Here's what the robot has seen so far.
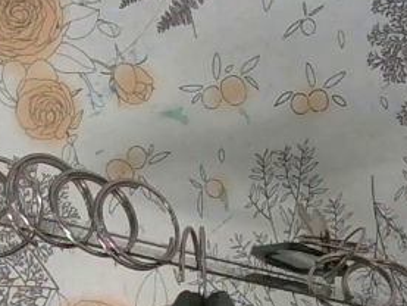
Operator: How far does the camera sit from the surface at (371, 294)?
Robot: 0.277 m
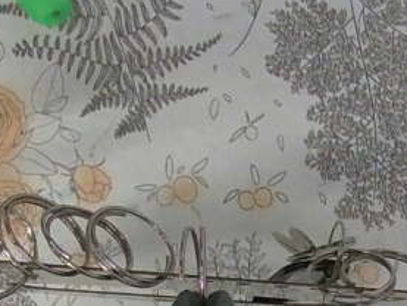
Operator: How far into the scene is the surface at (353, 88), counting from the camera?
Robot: 0.315 m
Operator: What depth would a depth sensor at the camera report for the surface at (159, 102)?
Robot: 0.309 m
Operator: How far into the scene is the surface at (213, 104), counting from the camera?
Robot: 0.310 m
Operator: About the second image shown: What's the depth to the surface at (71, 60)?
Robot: 0.311 m
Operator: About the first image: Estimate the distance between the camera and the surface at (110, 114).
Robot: 0.283 m
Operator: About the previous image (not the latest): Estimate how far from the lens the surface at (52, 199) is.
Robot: 0.283 m
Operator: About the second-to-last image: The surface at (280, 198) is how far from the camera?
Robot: 0.280 m
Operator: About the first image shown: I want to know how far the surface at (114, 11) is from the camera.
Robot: 0.283 m
